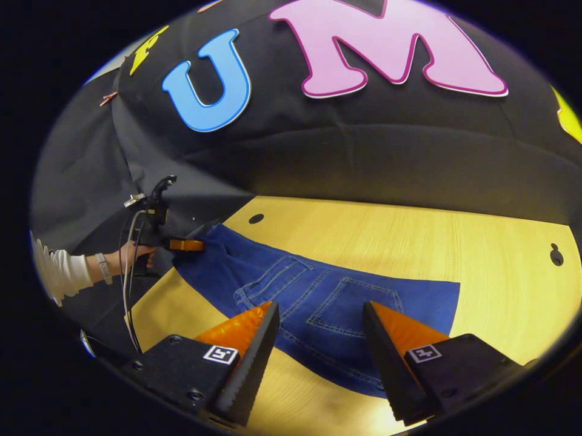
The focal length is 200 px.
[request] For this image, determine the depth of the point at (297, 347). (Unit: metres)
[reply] 0.21 metres from the camera.
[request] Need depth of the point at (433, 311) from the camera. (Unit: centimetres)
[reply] About 18 centimetres.
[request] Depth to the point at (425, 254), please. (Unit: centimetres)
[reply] The point at (425, 254) sits about 28 centimetres away.
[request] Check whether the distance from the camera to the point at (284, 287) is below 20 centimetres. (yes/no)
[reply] No
